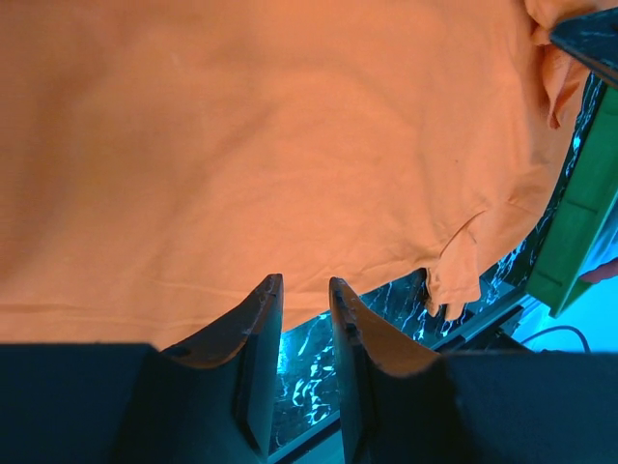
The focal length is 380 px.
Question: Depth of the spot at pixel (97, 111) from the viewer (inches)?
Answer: Close to 6.0 inches.

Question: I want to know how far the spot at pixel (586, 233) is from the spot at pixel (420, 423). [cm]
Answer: approx 60.5 centimeters

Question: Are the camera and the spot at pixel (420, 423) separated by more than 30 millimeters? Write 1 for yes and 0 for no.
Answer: 1

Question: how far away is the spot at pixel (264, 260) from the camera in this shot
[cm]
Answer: Its depth is about 24.1 centimeters.

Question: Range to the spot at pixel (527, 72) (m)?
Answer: Somewhere near 0.329 meters.

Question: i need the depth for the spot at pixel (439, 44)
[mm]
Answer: The spot at pixel (439, 44) sits about 252 millimeters away.

